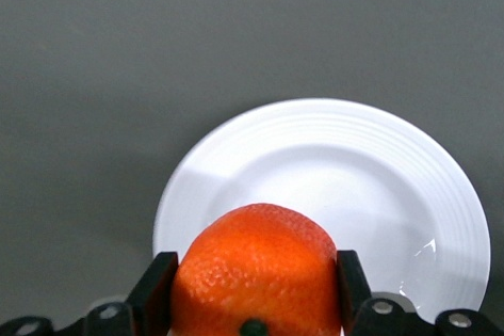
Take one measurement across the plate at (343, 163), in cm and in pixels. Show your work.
Physical span ≈ 20.3 cm
Edge pixels: (183, 159), (488, 236)
Span in the image = sqrt((488 - 183)^2 + (236 - 159)^2) = 315 px
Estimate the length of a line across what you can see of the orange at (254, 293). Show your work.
Physical span ≈ 5.6 cm
Edge pixels: (171, 293), (337, 293)
Span in the image = 337 - 171 = 166 px
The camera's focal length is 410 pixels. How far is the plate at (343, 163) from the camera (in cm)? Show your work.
Depth = focal length * physical span / span in the image = 410 * 20.3 / 315 = 26.4 cm
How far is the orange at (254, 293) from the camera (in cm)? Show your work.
Depth = focal length * physical span / span in the image = 410 * 5.6 / 166 = 13.8 cm
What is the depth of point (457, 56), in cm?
26.9
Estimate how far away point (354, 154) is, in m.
0.270
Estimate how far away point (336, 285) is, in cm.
14.3
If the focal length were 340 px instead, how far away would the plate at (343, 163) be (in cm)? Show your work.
Depth = focal length * physical span / span in the image = 340 * 20.3 / 315 = 21.9 cm
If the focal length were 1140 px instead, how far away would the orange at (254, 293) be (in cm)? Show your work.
Depth = focal length * physical span / span in the image = 1140 * 5.6 / 166 = 38.5 cm
